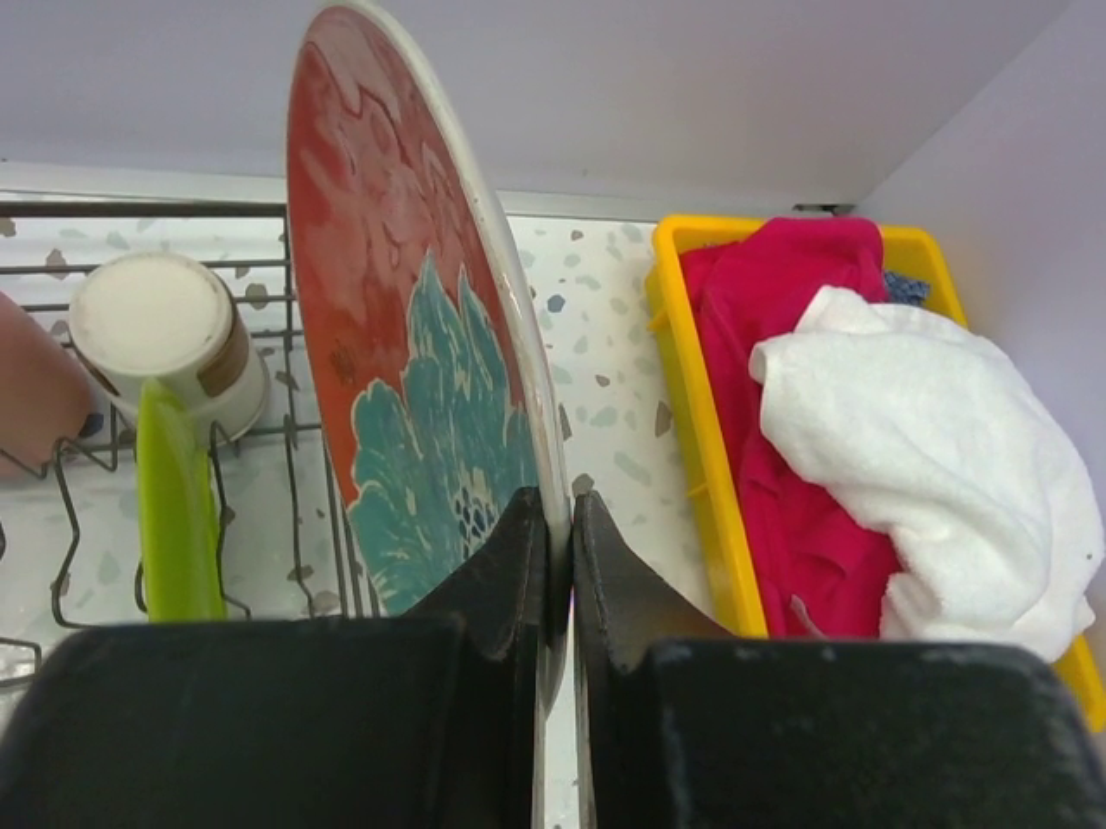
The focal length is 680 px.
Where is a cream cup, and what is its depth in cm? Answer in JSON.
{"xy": [151, 315], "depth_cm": 29.8}
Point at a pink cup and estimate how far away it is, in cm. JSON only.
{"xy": [44, 384], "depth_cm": 30.1}
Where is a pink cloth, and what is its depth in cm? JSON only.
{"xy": [750, 289], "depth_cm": 47.9}
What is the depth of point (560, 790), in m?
0.381
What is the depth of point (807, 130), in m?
0.523
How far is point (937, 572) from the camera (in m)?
0.366
